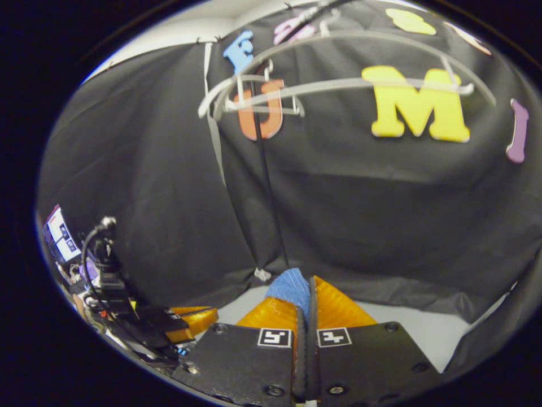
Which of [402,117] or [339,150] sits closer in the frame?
[402,117]

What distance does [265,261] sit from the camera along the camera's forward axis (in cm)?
108.5

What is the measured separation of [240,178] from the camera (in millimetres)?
942

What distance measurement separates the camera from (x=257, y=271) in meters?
1.105

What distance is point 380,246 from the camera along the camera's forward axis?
24.66 inches

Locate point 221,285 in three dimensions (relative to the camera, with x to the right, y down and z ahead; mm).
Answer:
(-389, 660, 1156)

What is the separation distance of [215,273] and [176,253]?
31.5cm

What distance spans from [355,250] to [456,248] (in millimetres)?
470

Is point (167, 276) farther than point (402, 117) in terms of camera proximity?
Yes

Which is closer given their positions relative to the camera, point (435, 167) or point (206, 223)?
point (435, 167)

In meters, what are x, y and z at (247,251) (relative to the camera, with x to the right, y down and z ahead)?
(-0.157, 0.331, 1.083)

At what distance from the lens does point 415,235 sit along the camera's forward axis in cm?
51.7

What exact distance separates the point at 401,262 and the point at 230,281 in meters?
1.050

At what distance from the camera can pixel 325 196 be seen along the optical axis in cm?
69.4

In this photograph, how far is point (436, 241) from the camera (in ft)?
1.527

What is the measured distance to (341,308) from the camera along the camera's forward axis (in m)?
0.080

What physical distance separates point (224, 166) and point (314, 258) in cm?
74.2
